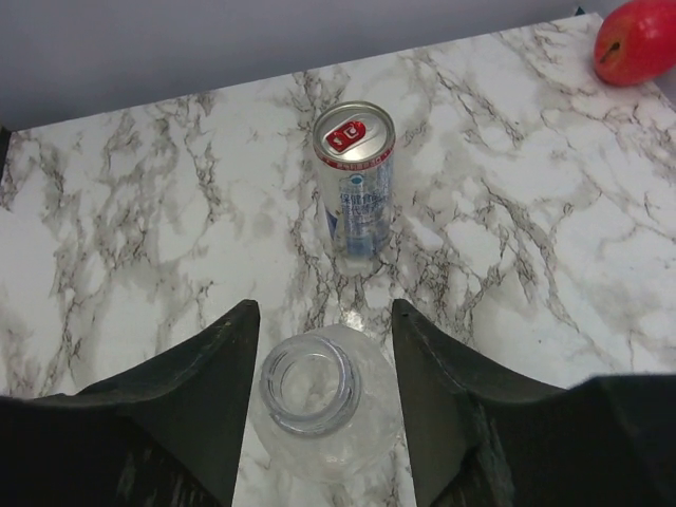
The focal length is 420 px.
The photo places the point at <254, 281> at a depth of 14.3 inches.
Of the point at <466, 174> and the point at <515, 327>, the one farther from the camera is the point at <466, 174>.
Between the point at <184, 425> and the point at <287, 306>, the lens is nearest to the point at <184, 425>.
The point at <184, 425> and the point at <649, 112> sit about 20.3 inches from each other.
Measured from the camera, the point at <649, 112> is 16.5 inches away.
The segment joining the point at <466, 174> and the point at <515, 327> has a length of 6.0 inches.
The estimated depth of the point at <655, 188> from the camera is 14.9 inches.
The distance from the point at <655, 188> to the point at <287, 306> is 13.9 inches.
